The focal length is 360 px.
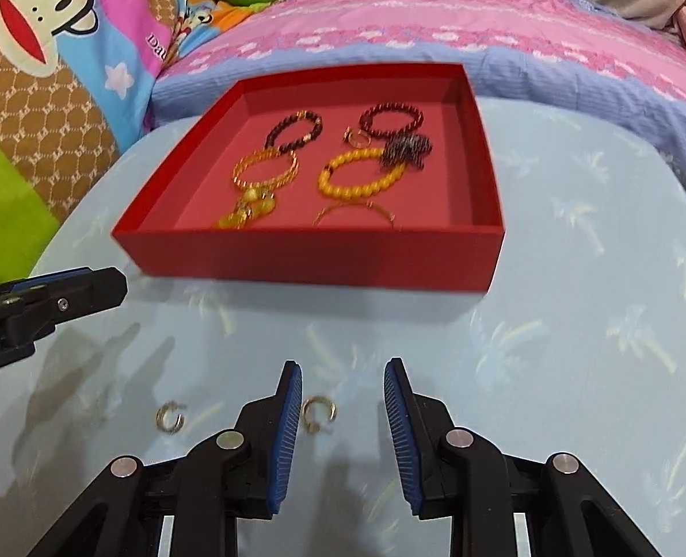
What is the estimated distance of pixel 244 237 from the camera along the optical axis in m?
0.182

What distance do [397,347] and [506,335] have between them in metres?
0.059

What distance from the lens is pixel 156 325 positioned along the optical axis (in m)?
0.213

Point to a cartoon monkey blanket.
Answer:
[23,31]

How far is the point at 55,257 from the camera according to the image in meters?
0.288

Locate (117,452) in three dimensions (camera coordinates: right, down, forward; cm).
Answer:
(-13.4, 10.2, 16.2)

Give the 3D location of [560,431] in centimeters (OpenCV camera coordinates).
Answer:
(10.5, 7.3, 13.6)

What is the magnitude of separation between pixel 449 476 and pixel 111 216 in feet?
1.206

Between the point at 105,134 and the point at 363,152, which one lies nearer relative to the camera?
the point at 363,152

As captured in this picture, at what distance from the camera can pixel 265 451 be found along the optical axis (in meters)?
0.076

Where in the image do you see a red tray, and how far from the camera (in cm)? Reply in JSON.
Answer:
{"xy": [316, 260], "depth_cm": 18.9}

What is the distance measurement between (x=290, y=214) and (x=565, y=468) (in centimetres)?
22.9

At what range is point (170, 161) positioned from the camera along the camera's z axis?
0.257m

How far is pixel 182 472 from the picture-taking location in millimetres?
63

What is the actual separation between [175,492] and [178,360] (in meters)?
0.145

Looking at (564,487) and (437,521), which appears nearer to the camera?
(564,487)

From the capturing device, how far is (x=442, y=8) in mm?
516

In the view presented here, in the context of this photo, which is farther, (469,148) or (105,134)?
(105,134)

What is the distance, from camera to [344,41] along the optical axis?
0.412 metres
